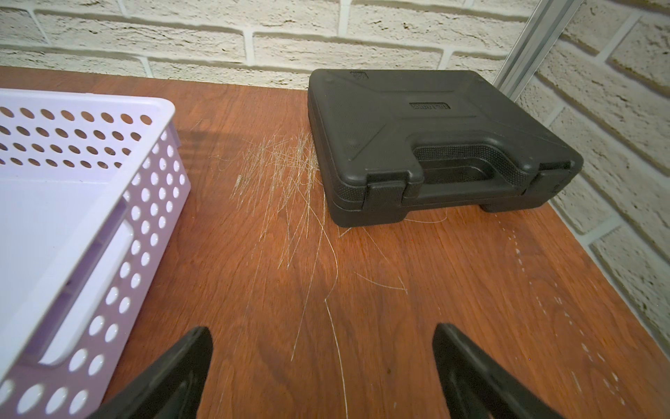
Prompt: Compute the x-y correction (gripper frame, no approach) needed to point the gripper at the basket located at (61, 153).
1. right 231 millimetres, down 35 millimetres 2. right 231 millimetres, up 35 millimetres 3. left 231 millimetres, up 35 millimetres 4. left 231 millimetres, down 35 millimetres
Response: 3.

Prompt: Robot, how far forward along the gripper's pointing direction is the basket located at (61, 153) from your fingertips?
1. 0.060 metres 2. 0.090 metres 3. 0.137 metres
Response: 3.

